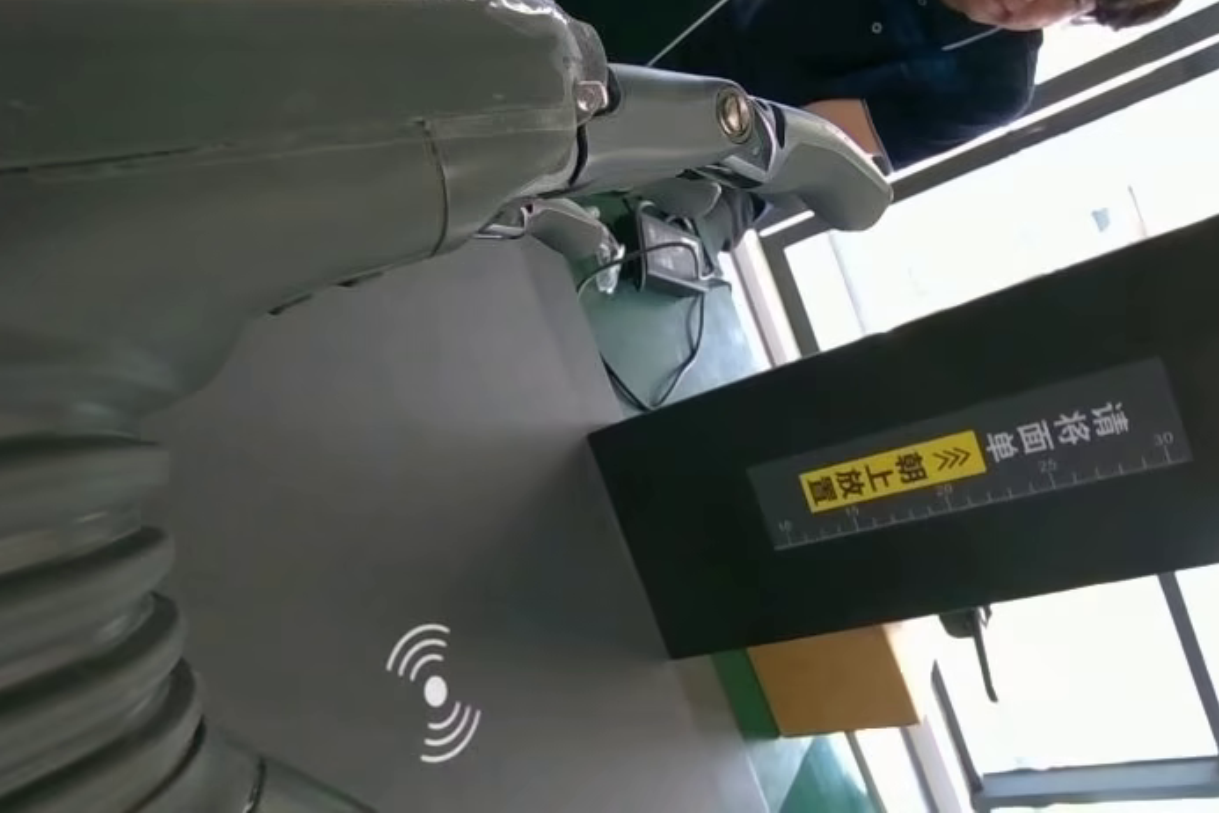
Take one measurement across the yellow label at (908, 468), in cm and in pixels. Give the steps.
Real size ≈ 8.8 cm
Endpoints: (804, 495), (980, 451)
Size in pixels = √((980 − 804)² + (495 − 451)²) = 181 px
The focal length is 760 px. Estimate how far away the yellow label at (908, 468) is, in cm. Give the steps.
Distance from the camera = focal length × real size ÷ size in pixels = 760 × 8.8 ÷ 181 = 37.0 cm
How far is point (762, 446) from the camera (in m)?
0.395
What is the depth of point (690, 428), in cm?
41.2
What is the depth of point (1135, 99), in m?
2.185
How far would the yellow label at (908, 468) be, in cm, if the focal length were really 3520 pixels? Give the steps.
Distance from the camera = focal length × real size ÷ size in pixels = 3520 × 8.8 ÷ 181 = 171.1 cm
